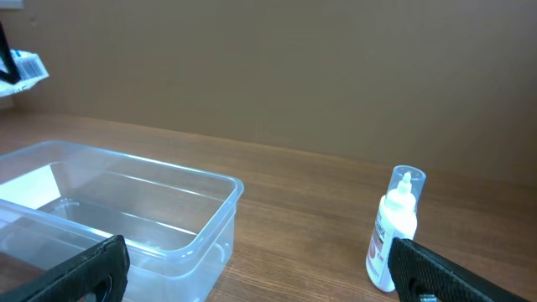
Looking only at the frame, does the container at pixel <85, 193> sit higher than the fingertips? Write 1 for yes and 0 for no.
1
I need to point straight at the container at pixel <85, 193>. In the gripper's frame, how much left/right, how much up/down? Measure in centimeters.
left by 27.4 cm and down by 15.7 cm
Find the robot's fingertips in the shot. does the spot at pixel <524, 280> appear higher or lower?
lower
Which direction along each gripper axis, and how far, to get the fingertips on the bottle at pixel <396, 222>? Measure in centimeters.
right by 12.7 cm, down by 10.4 cm and forward by 14.2 cm
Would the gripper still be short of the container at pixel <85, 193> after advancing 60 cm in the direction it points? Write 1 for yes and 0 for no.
0
